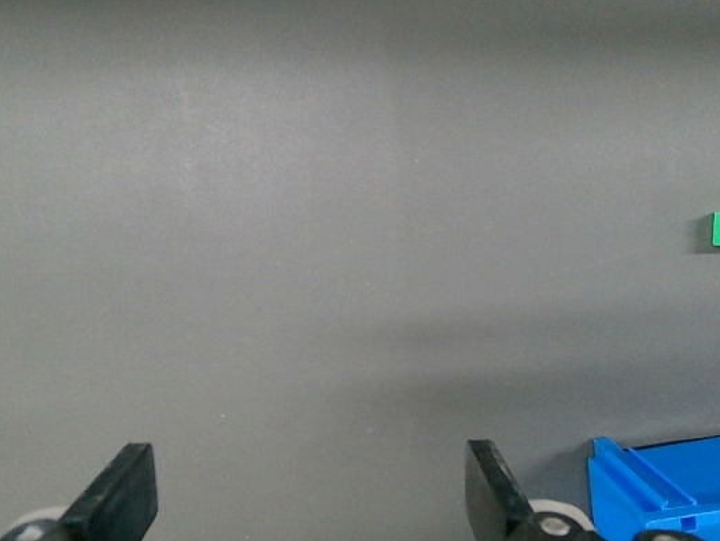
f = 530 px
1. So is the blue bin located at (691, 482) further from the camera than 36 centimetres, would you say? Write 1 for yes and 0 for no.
1
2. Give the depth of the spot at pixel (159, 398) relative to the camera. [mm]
approximately 564 millimetres
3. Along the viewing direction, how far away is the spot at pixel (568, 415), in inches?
approximately 23.0 inches
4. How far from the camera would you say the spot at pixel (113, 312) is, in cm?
approximately 55.3 centimetres
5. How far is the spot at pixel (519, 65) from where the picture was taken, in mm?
approximately 544 millimetres
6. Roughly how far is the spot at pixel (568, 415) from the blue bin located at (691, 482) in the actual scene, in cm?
approximately 12.5 centimetres
